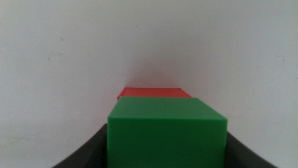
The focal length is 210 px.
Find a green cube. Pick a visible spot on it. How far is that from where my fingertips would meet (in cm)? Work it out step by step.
Where the fingertips would meet: pixel (160, 139), depth ≈ 11.9 cm
Green cube: pixel (167, 135), depth ≈ 9.6 cm
Ahead = object depth - fingertip depth = 9.6 - 11.9 = -2.3 cm
Right of the fingertips ≈ 0.2 cm
Down from the fingertips ≈ -0.8 cm
Straight-line distance = √(ahead² + right² + down²) = √((-2.3)² + 0.2² + (-0.8)²) = 2.4 cm
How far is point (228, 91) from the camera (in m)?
0.184
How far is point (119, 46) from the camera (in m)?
0.175
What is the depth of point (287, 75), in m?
0.184
